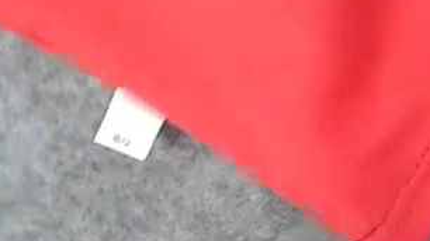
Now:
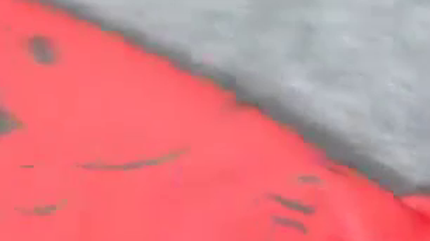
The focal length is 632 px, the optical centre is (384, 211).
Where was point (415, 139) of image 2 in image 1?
out of view
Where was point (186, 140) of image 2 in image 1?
out of view
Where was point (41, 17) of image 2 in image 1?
out of view
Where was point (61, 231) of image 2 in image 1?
out of view
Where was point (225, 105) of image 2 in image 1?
out of view
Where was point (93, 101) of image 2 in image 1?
out of view
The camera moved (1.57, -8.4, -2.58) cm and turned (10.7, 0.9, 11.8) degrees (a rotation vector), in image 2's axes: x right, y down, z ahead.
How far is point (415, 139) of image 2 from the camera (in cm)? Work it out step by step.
Same point in image 1: out of view, so can't triangulate
Estimated depth ~ 19.9 cm
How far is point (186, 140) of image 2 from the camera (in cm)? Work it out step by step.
Same point in image 1: out of view, so can't triangulate
Estimated depth ~ 18.9 cm
